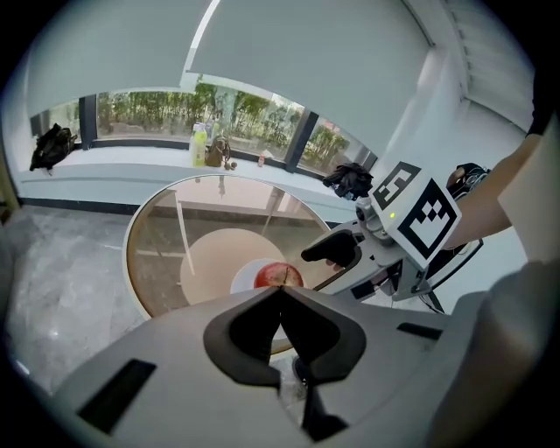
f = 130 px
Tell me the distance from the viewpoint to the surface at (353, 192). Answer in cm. The camera is 127 centimetres from the surface at (353, 192).
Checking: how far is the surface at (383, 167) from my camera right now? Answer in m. I'd estimate 1.28 metres.
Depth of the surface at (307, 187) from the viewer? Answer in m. 1.05 metres, roughly.
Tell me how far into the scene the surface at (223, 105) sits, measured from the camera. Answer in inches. That's 29 inches.
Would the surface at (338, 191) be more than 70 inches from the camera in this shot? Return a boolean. false
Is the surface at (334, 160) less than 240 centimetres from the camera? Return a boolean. true
